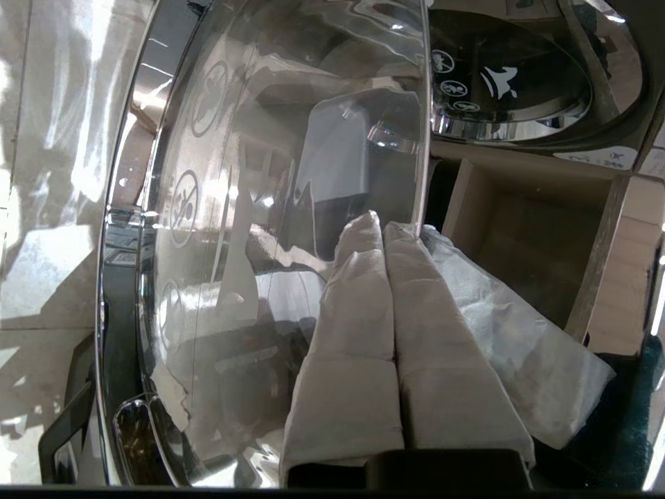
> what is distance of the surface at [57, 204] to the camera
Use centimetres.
76.6 cm
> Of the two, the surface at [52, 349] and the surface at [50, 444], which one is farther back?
the surface at [52, 349]
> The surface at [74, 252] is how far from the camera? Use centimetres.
79.6 cm
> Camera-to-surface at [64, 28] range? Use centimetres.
72.6 cm
